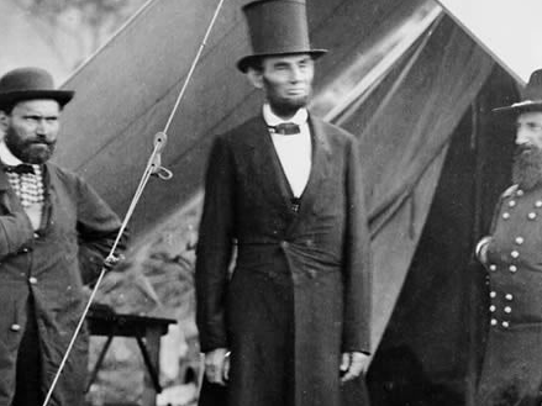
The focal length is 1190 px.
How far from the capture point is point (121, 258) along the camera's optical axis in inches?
182

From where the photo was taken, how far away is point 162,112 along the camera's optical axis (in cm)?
490

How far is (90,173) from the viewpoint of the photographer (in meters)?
4.95

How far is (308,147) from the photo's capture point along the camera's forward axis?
13.7 ft

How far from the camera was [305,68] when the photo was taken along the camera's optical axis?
421 cm

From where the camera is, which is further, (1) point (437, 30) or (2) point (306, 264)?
(1) point (437, 30)

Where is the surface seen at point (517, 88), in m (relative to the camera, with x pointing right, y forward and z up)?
(1.04, 4.98, 0.48)

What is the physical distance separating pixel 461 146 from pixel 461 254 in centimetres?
48

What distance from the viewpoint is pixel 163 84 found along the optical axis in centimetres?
484

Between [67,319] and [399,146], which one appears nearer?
[67,319]

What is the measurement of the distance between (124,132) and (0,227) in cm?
90

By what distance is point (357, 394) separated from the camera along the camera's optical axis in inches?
162

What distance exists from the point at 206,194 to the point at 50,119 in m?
0.68

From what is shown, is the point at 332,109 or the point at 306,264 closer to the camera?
the point at 306,264

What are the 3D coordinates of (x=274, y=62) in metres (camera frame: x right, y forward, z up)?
(0.01, 4.20, 0.50)

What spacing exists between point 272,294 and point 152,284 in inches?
50.5

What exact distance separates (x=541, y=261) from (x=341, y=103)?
1.34m

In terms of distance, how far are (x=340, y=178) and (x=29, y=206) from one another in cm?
113

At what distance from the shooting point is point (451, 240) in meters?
5.25

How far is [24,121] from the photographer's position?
435cm

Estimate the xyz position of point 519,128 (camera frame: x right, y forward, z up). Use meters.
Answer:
(0.92, 4.42, 0.28)
